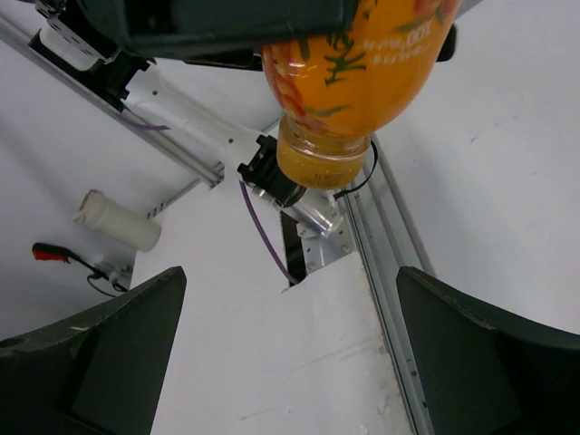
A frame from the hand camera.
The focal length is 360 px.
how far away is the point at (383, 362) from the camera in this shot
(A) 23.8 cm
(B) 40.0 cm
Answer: B
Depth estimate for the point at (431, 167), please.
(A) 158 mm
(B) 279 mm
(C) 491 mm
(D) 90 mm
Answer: C
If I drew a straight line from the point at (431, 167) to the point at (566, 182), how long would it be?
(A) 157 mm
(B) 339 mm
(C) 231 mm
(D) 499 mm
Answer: A
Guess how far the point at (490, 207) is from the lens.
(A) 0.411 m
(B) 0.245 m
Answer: A
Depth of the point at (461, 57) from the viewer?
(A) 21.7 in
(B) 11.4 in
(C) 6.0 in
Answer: A
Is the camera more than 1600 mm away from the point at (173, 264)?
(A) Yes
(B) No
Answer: B
